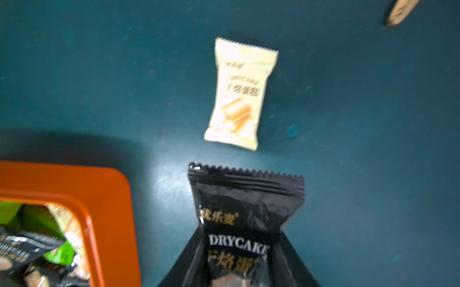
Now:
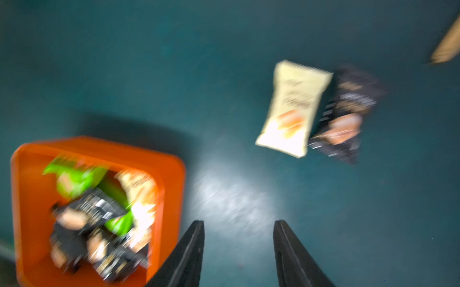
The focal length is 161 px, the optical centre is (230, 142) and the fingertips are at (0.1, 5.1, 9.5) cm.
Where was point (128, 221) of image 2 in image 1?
[69, 249]
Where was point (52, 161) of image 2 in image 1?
out of view
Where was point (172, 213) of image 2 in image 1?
[117, 233]
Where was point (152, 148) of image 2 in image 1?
[83, 162]
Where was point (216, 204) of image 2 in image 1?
[174, 211]
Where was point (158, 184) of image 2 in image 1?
[77, 214]
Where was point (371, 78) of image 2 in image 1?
[320, 52]
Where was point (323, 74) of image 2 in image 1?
[268, 53]
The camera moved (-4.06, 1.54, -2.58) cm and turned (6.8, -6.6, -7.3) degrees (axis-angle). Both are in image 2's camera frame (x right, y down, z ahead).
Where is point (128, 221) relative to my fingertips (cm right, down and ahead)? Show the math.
Match in image 1: (69, 249)
Lens distortion: small
With the camera's turn undone = (69, 249) rotated by (-6.8, 6.6, 7.3) degrees = (80, 245)
Shift in x = 80 - 128 = -48 px
Pixels from centre = 80 - 230 = -150 px
Depth = (focal length × move right - pixels from centre × move ahead) / shift = (161 × (-4.06) - (-150) × (-2.58)) / (-48) = (-653.66 - 387) / (-48) = -1040.66 / (-48) = 21.7 cm
Right of the camera ≈ -13.8 cm
Down from the camera ≈ 10.0 cm
From the fingertips = (right, down, depth) - fingertips = (-13.8, 10.0, 21.7) - (0.1, 5.1, 9.5) = (-13.9, 4.9, 12.2) cm
Between the fingers? no
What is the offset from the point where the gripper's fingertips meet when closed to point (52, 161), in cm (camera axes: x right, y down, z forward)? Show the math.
Match in image 1: out of view, so can't triangulate
Depth ≈ 20.6 cm
Right of the camera ≈ -22.9 cm
Down from the camera ≈ 2.3 cm
From the fingertips = (right, down, depth) - fingertips = (-22.9, 2.3, 20.6) - (0.1, 5.1, 9.5) = (-23.0, -2.8, 11.1) cm
Between the fingers? no
